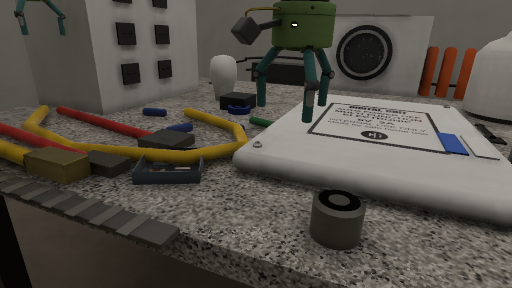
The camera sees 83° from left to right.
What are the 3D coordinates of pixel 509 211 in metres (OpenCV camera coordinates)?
(0.364, 0.097, 0.417)

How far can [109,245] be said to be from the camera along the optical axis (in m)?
1.457

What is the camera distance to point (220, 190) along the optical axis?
0.515 meters

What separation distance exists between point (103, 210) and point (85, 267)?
1141 millimetres

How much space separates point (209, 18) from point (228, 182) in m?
2.085

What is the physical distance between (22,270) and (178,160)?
2.772 feet

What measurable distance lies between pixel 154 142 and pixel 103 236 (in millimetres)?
1139

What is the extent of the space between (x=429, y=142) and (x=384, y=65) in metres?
0.870

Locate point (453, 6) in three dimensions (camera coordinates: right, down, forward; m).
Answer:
(1.154, -0.803, 1.697)

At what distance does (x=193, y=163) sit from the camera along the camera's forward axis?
1.963ft

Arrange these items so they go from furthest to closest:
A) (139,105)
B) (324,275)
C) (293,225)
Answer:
1. (139,105)
2. (293,225)
3. (324,275)

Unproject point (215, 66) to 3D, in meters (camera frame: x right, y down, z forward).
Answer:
(-0.158, -0.302, 1.133)

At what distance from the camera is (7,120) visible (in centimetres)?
86.5

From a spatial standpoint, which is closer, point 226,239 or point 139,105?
point 226,239

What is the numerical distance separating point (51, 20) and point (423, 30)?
1449mm

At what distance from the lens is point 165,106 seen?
3.559 ft

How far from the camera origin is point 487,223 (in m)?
0.444

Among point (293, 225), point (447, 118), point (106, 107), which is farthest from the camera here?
point (106, 107)

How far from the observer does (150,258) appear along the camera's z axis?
1.382 metres

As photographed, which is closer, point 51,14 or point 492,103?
point 51,14

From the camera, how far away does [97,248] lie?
1435 mm

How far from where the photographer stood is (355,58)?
4.715 ft

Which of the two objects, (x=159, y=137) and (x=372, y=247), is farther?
(x=159, y=137)
